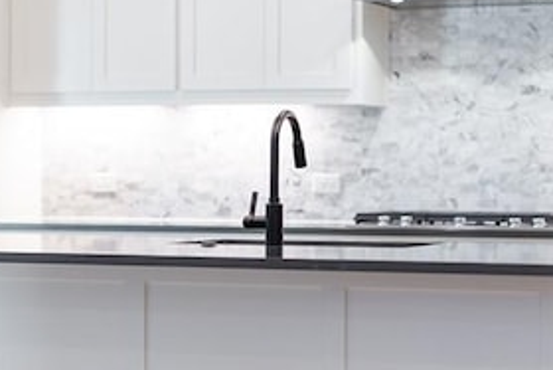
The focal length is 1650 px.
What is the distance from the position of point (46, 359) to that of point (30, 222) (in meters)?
2.40

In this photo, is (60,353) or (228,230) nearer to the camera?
(60,353)

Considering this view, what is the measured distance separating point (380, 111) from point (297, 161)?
241cm

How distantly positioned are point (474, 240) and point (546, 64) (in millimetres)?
1039

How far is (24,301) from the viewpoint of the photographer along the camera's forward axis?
4705 mm

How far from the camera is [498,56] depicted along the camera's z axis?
6879mm

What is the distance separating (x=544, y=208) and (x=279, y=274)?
2672 mm

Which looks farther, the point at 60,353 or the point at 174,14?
the point at 174,14

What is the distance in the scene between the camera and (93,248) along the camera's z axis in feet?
14.8

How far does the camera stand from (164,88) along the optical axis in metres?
7.05

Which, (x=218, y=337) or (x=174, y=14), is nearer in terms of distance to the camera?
(x=218, y=337)

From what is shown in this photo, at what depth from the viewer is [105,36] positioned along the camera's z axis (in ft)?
23.4

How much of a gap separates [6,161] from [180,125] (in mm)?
789

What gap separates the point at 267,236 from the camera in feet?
15.2

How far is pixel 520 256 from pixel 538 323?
0.86 ft

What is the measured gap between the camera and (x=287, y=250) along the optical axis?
4.33 metres

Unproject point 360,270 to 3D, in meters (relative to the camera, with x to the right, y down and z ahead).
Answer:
(0.20, 0.20, 3.87)

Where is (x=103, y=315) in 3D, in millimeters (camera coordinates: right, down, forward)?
(-481, 363, 4607)

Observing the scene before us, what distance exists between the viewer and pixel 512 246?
14.5 ft

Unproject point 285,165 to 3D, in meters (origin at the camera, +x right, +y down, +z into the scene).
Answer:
(0.04, -0.09, 7.18)

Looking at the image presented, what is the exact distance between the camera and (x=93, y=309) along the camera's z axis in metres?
4.62
